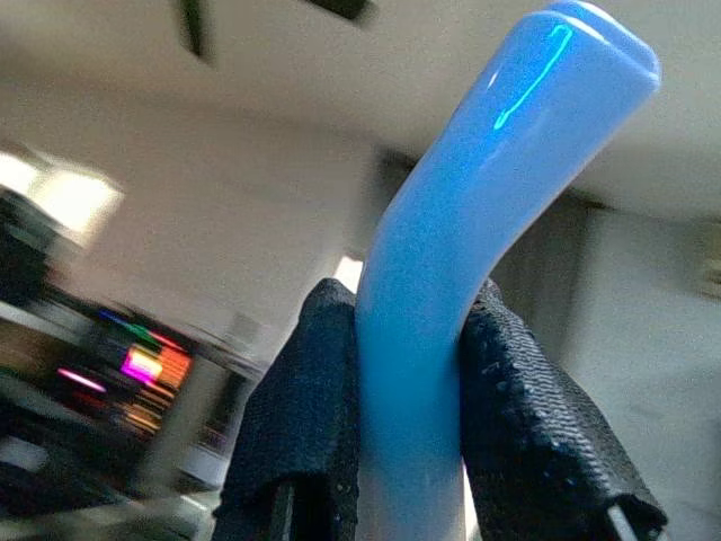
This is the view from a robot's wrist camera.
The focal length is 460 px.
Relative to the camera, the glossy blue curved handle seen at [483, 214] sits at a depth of 7.2 cm.
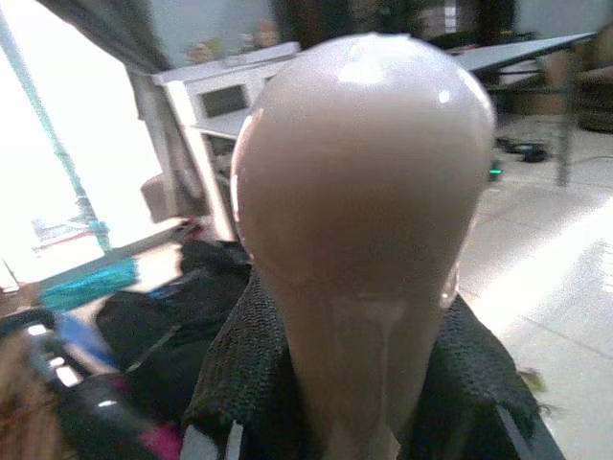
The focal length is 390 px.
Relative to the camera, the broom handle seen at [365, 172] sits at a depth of 4.7 cm.
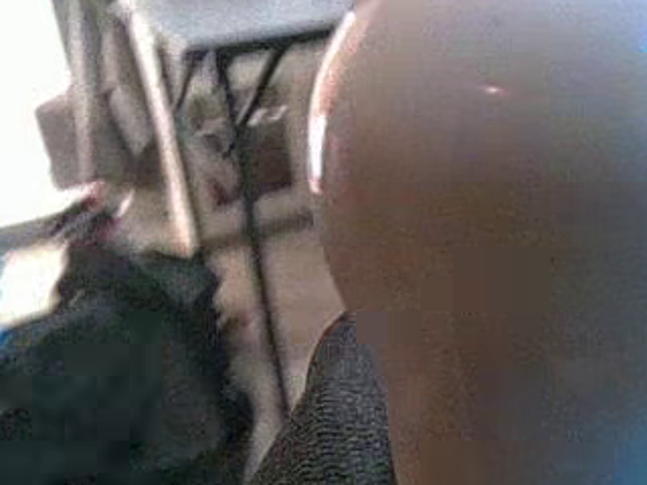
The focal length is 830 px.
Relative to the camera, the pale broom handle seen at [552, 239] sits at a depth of 5.5 cm.
